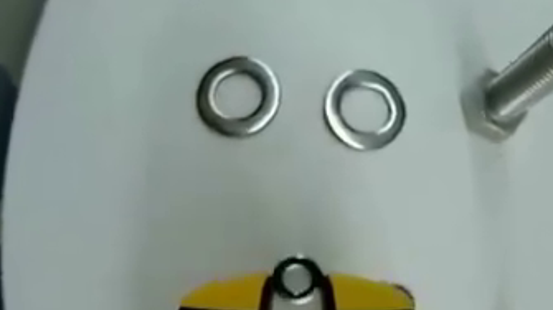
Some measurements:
> If the photo were read like a map with north at the top, which of the small washer at (294, 263) or the silver washer at (235, 127) would be further south?
the small washer
> Tearing strips off a print of this image starting at its top, which of the silver washer at (235, 127) or the small washer at (294, 263) is torn away first?
the silver washer
